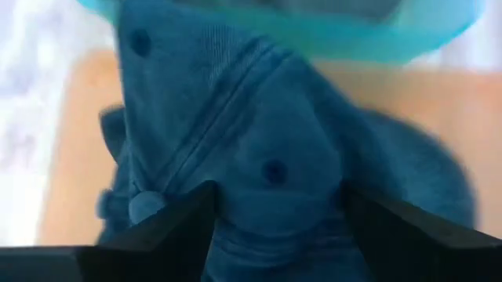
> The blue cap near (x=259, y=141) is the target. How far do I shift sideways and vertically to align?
left by 0.8 centimeters; up by 2.1 centimeters
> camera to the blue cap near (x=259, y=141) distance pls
~10.2 centimeters
